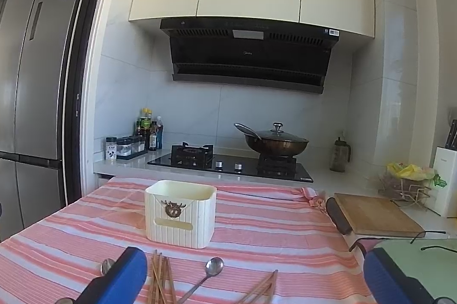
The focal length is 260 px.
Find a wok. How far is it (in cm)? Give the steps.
Location: (276, 142)
Opposite edges: (245, 139), (305, 139)
Size in pixels = 305 - 245 = 60 px
Real size ~ 28.5 cm
Distance = focal length * real size / size in pixels = 260 * 28.5 / 60 = 123.5 cm
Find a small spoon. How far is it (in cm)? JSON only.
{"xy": [214, 265], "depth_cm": 50.3}
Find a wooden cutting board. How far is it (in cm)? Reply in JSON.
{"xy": [369, 215], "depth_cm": 69.9}
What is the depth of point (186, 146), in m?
1.396
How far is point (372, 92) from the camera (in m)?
1.104
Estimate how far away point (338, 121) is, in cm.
151.3
